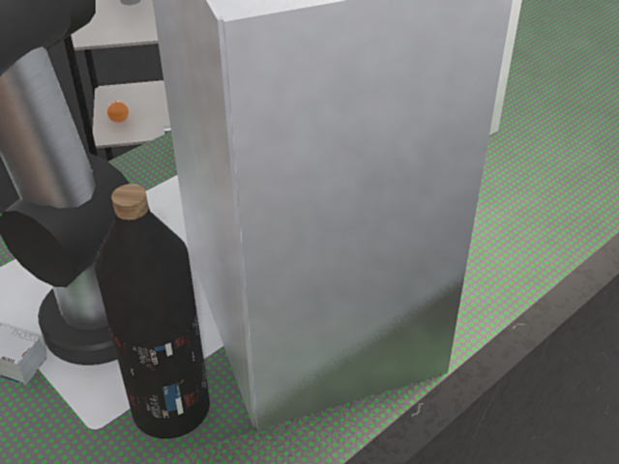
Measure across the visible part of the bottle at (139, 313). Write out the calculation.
Physical size: about 8.4 cm
Edge pixels: (108, 321), (195, 300)
Size in the image = sqrt((195 - 108)^2 + (321 - 300)^2) = 89 px
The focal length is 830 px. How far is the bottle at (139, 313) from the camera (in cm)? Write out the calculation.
Depth = focal length * physical size / size in the image = 830 * 8.4 / 89 = 78.3 cm
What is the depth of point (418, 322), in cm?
88.6
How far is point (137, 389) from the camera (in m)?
0.851
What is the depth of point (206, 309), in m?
1.044
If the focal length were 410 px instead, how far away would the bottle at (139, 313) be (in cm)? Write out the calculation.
Depth = focal length * physical size / size in the image = 410 * 8.4 / 89 = 38.7 cm
